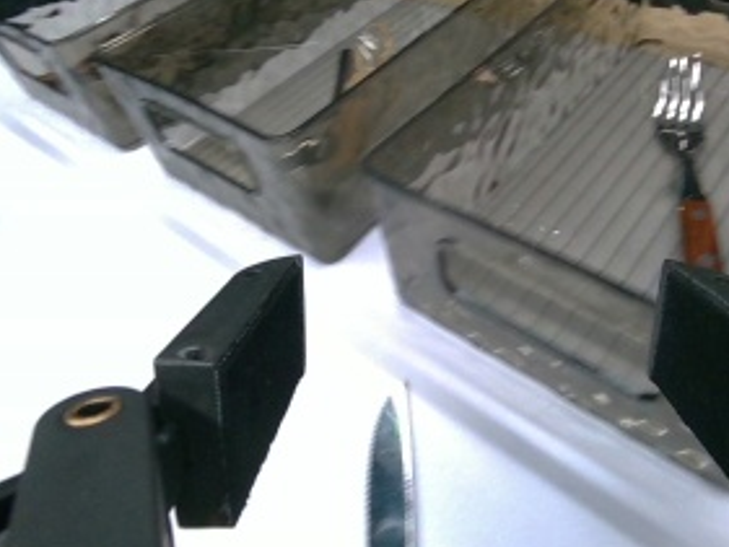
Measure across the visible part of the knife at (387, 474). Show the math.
True size ≈ 1.5 cm
Edges: (369, 474), (411, 474)
Apparent size = 411 − 369 = 42 px
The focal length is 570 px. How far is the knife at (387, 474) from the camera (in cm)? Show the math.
Distance from the camera = focal length × true size ÷ apparent size = 570 × 1.5 ÷ 42 = 20.4 cm
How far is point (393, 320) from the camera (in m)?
0.245
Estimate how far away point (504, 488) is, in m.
0.192
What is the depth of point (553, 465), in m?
0.195
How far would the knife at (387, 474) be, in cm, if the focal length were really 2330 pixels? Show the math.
Distance from the camera = focal length × true size ÷ apparent size = 2330 × 1.5 ÷ 42 = 83.2 cm
